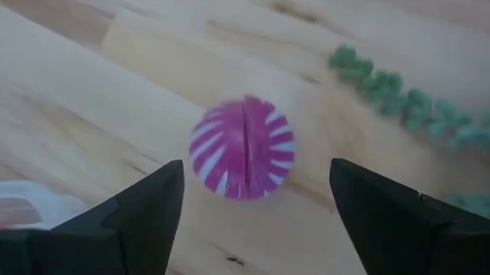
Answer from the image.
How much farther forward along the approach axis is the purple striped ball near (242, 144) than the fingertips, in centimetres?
2.0 centimetres
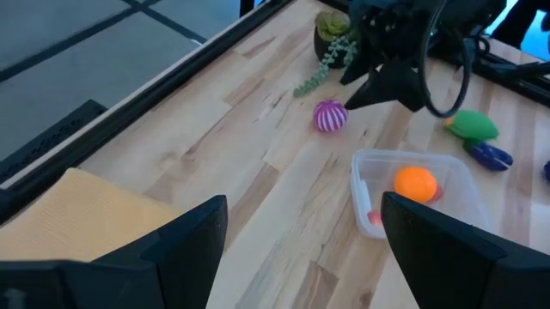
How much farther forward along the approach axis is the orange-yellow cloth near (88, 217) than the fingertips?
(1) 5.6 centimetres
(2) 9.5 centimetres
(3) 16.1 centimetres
3
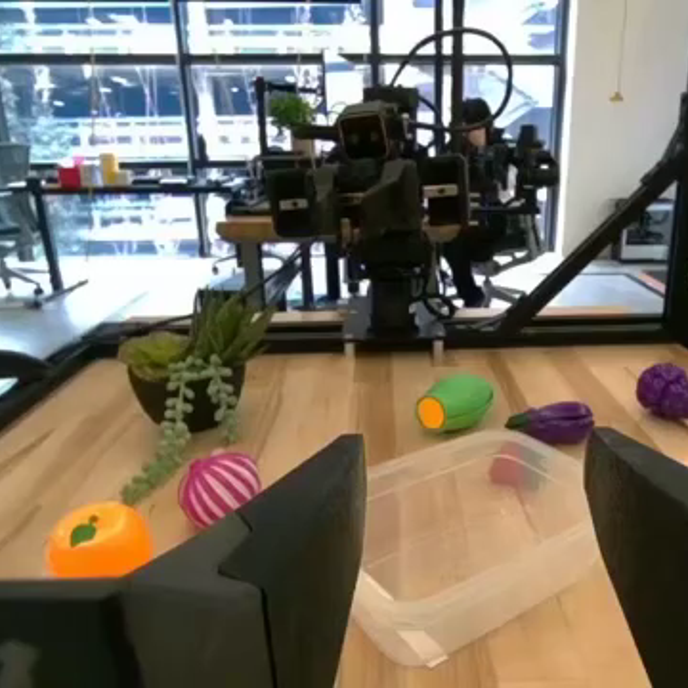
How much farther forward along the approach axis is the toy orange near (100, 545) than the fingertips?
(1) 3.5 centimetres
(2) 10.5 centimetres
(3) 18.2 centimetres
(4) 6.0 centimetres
3
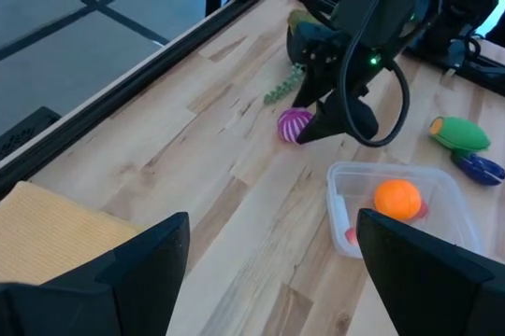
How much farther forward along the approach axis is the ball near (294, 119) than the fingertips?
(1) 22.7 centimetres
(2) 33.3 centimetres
2
